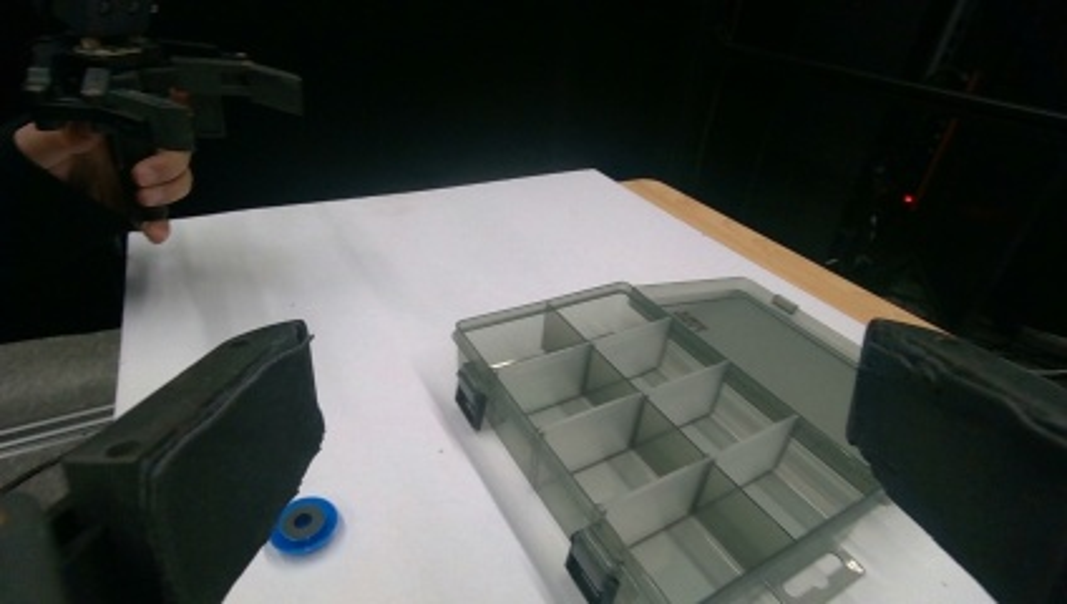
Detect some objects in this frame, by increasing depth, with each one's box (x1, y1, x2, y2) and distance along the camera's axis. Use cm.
1. blue round disc: [269, 498, 340, 556]; 24.6 cm
2. gray plastic compartment box: [453, 279, 881, 604]; 26.3 cm

